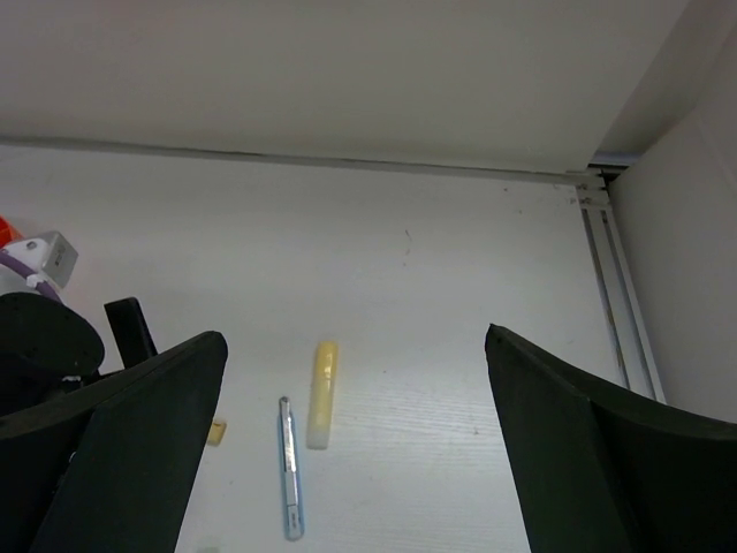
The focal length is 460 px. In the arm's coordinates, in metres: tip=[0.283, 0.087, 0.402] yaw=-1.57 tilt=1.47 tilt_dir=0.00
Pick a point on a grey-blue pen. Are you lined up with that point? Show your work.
Grey-blue pen: pixel (293, 494)
Going straight down, the gripper lands at: (359, 507)
Error right in the picture ≈ -0.068 m
Error up in the picture ≈ 0.009 m
Picture right, in the arm's axes = (cos(yaw), sin(yaw)) = (cos(-1.57), sin(-1.57)) = (0.001, -1.000)
Picture up, in the arm's axes = (-sin(yaw), cos(yaw)) = (1.000, 0.001)
Move = error right · picture right + error up · picture up = -0.068 · (0.001, -1.000) + 0.009 · (1.000, 0.001) = (0.009, 0.068) m
Goal = tip + move = (0.283, 0.087) + (0.009, 0.068) = (0.292, 0.155) m
Length of the move = √(0.009² + 0.068²) = 0.069 m
Lined up (within 0.02 m)? 0.069 ≥ 0.02, so no
